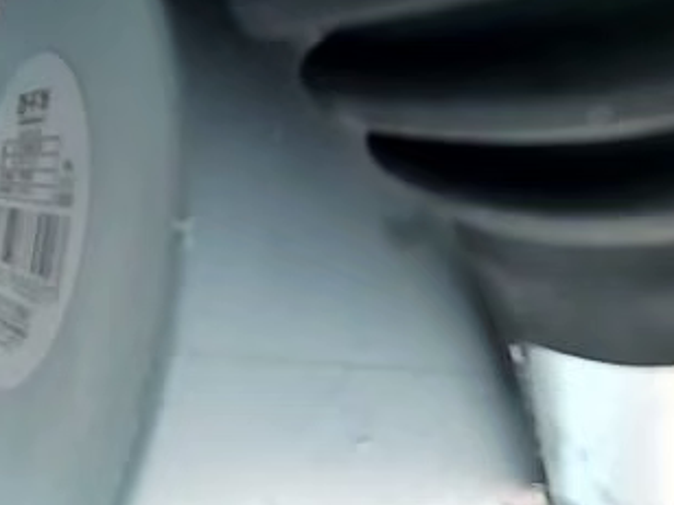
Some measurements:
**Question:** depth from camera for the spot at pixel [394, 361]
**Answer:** It's 8 centimetres away.

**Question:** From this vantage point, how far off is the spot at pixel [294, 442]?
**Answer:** About 7 centimetres.

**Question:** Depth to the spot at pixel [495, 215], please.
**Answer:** It's 7 centimetres away.

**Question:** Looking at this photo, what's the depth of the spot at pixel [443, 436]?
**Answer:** Depth: 8 centimetres.

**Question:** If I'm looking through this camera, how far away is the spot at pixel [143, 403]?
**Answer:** It's about 6 centimetres away.

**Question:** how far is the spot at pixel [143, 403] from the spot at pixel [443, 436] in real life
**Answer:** Looks like 4 centimetres.

